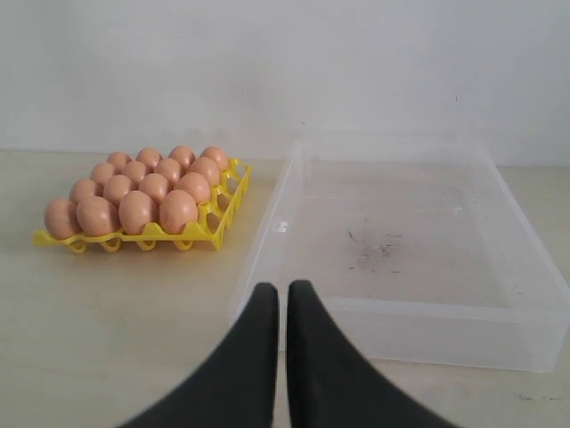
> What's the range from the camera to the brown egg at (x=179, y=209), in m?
0.523
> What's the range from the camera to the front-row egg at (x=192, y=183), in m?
0.562
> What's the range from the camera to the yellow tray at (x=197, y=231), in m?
0.514
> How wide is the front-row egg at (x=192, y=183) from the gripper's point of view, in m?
0.043
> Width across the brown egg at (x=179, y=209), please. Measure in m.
0.048
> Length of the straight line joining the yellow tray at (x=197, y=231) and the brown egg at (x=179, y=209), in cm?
3.5
